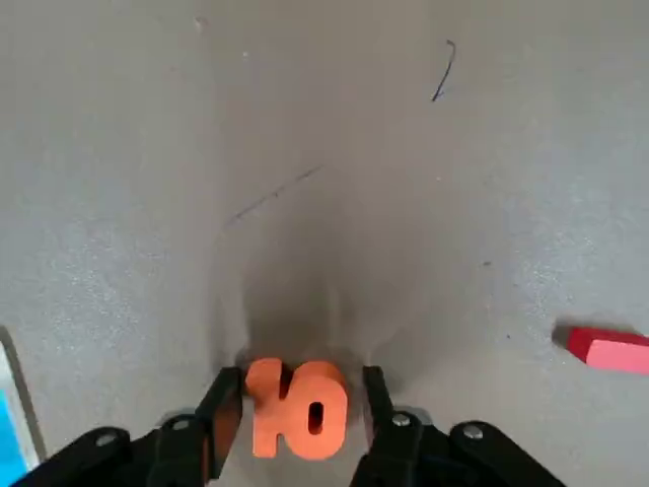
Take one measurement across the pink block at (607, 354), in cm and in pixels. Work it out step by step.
True size ~ 1.5 cm
Opposite edges: (606, 368), (611, 331)
Apparent size = sqrt((611 - 606)**2 + (368 - 331)**2) = 37 px
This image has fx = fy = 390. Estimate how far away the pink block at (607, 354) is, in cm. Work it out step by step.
Distance from the camera = focal length * true size / apparent size = 390 * 1.5 / 37 = 15.8 cm
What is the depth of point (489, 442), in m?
0.095
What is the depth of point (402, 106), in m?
0.139
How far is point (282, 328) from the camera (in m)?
0.155
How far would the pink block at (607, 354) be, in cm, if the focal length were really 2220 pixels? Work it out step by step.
Distance from the camera = focal length * true size / apparent size = 2220 * 1.5 / 37 = 90.0 cm
